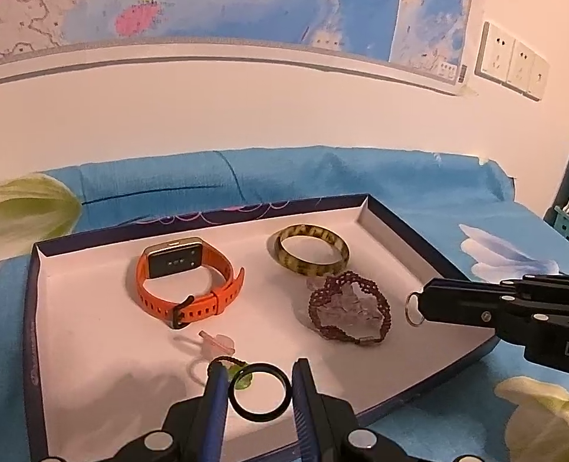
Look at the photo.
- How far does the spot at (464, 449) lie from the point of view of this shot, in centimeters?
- 16.5 cm.
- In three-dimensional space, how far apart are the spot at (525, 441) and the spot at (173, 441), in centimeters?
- 22.7 cm.
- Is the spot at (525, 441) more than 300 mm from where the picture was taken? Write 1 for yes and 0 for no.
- 0
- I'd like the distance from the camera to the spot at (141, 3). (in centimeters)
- 24.5 cm.
